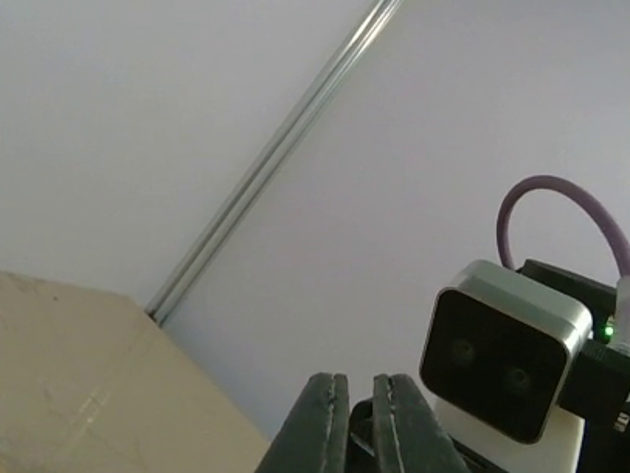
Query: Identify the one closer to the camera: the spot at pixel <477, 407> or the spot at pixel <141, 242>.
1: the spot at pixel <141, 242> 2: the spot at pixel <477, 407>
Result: 2
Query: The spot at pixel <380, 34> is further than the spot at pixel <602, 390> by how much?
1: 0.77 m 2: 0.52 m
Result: 1
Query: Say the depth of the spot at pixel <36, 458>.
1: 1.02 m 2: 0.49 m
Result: 2
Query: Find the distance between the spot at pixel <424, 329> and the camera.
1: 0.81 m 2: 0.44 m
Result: 1
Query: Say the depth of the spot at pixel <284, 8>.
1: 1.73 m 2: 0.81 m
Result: 2
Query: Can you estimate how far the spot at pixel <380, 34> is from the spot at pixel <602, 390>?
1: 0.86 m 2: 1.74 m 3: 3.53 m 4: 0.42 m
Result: 1
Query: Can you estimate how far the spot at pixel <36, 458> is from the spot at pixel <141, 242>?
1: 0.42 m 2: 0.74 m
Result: 1
